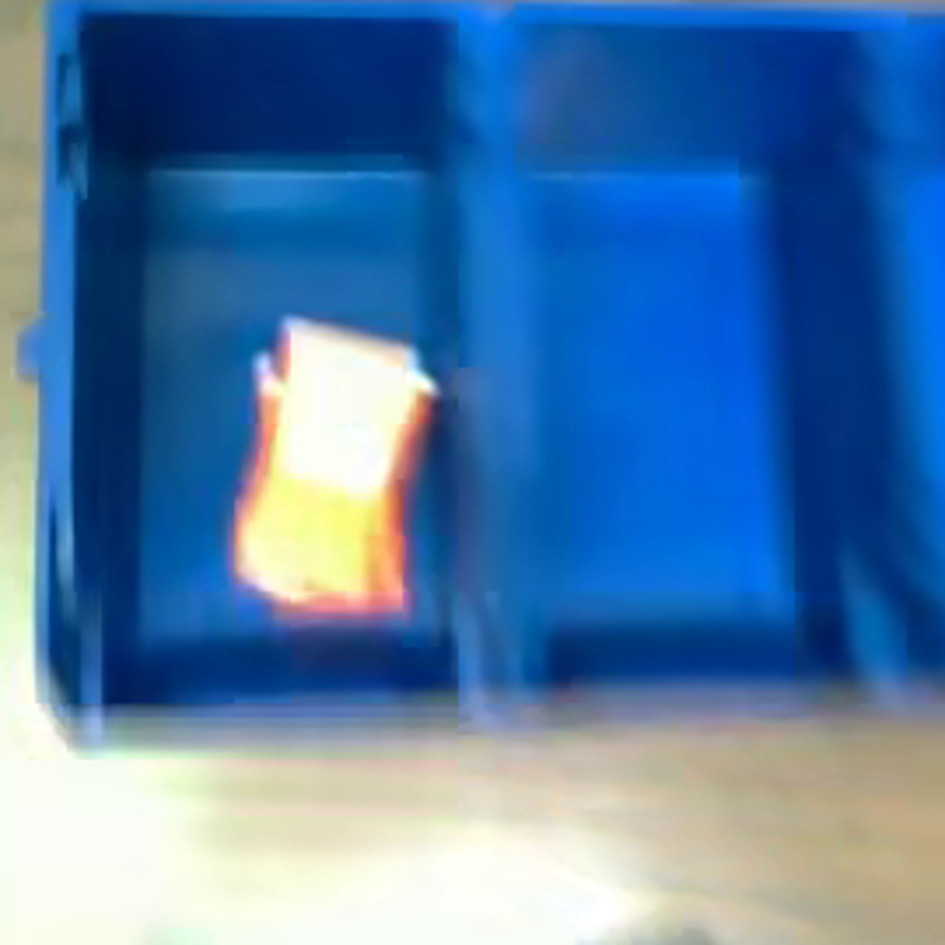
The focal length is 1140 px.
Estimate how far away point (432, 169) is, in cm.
33.9
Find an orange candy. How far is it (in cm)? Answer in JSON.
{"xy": [327, 474], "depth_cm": 28.7}
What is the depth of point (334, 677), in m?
0.299
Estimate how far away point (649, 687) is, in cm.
28.9
